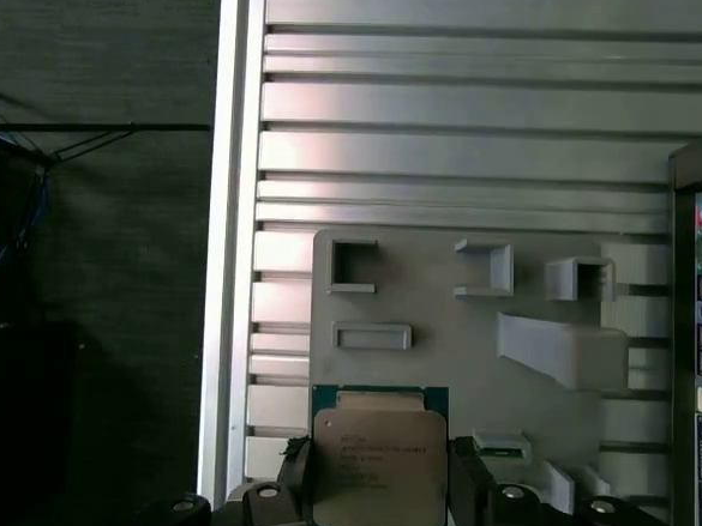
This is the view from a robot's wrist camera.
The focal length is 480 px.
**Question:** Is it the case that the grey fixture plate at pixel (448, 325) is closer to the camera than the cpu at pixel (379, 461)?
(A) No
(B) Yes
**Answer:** A

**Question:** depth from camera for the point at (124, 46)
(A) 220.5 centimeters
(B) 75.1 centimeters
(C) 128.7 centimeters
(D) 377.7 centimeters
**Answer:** C

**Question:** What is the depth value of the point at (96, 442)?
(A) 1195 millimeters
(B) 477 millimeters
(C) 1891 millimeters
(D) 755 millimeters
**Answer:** A

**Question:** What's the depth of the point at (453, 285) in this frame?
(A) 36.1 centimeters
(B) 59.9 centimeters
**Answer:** A

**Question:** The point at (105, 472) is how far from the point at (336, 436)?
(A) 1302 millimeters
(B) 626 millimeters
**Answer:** A

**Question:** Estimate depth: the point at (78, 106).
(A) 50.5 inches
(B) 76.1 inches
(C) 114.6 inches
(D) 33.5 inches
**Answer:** A

